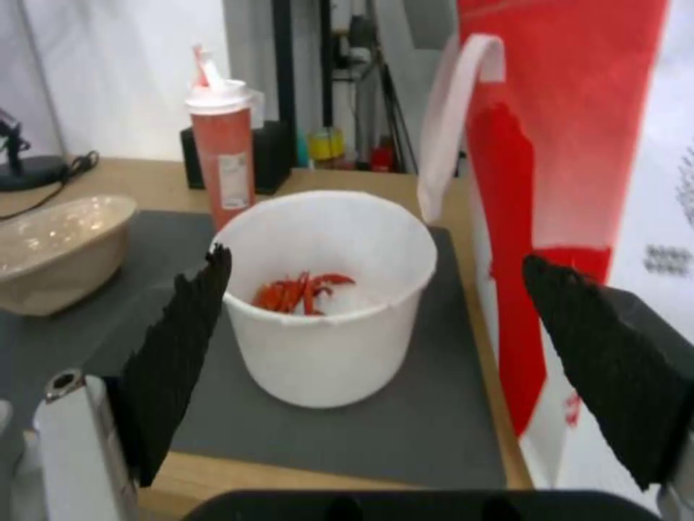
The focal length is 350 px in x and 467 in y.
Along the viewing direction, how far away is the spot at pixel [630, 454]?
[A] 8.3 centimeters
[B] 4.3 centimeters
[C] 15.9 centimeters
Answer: [A] 8.3 centimeters
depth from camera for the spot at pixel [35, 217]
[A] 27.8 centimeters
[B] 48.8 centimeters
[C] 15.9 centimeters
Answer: [B] 48.8 centimeters
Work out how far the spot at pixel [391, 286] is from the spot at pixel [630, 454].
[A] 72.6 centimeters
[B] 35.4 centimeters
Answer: [B] 35.4 centimeters
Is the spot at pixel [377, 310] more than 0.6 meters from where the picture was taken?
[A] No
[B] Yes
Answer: [A] No
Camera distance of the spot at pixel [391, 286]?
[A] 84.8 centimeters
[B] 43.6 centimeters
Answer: [B] 43.6 centimeters
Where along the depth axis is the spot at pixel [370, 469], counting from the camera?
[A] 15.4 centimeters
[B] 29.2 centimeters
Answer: [B] 29.2 centimeters
